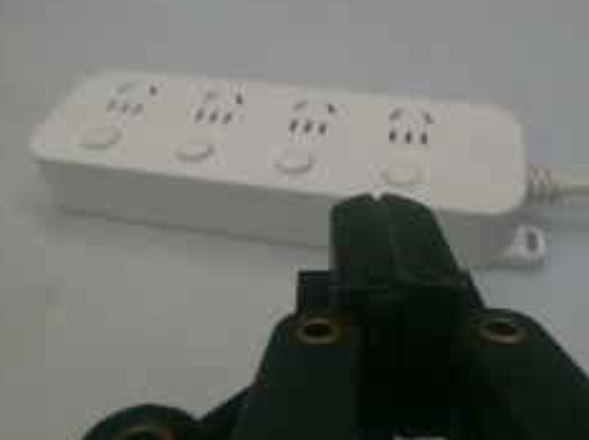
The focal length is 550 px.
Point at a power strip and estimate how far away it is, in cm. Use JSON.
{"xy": [231, 158], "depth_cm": 21.6}
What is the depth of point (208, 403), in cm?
17.6
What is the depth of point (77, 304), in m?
0.204
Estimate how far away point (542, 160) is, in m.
0.257
